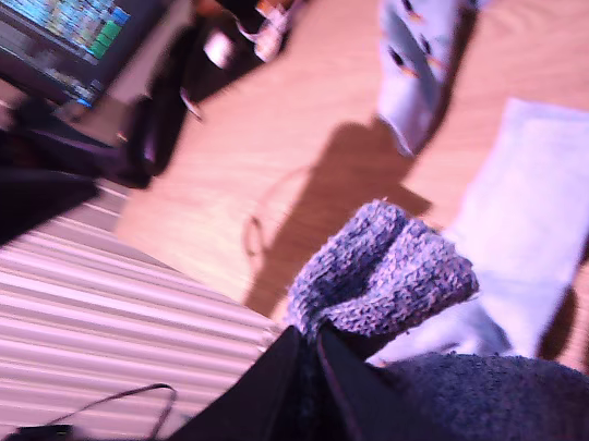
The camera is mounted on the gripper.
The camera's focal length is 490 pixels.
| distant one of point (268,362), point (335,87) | Point (335,87) |
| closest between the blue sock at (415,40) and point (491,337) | Point (491,337) |
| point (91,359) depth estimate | 1152 mm |
